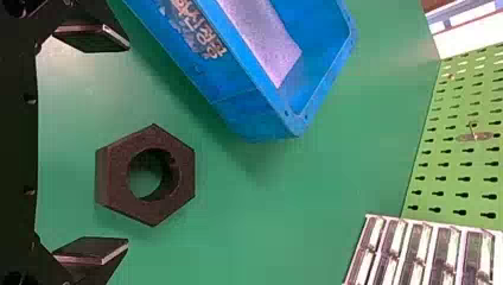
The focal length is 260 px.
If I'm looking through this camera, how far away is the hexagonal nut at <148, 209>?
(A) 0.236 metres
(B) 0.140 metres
A
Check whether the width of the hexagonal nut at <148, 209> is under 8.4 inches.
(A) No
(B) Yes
B
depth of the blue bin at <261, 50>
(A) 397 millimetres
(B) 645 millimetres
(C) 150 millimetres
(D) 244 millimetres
A
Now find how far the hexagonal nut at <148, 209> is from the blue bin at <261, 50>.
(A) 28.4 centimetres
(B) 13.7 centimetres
A
